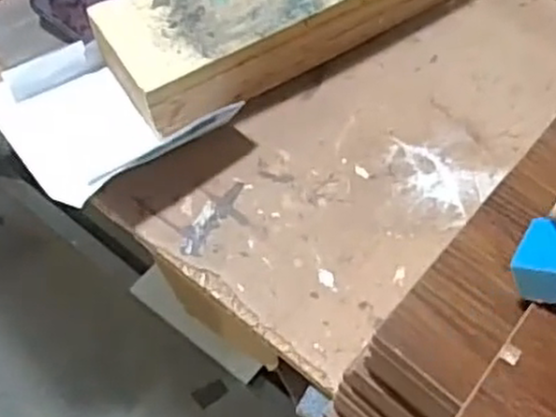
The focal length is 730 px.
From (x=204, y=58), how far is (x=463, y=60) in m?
0.269

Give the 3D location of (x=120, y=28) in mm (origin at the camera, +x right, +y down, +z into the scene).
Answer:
(-132, -152, 631)

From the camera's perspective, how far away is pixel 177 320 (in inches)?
57.17

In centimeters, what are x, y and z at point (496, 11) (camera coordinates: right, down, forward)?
(23.2, -21.0, 74.5)

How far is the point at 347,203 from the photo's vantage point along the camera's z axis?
2.077 ft

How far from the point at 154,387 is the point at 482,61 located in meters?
0.972

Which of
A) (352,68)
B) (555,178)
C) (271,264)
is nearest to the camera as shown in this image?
(555,178)

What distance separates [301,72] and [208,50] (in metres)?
0.110

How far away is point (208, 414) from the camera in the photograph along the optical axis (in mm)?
1411

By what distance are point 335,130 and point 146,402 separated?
0.926m

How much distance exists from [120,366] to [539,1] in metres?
1.054

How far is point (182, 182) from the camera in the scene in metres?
0.642

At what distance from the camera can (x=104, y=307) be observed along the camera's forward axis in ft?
4.951

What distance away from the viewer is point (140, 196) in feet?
2.064

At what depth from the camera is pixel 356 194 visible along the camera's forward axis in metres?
0.637

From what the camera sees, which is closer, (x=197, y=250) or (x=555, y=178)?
(x=555, y=178)

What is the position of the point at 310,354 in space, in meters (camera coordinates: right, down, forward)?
(0.026, 0.109, 0.565)

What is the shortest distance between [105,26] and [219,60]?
0.102m

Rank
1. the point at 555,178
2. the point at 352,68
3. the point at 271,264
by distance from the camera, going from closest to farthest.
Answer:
the point at 555,178
the point at 271,264
the point at 352,68

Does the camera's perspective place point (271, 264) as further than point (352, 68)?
No

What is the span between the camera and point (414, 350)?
37.5cm

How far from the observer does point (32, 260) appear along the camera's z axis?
1586mm
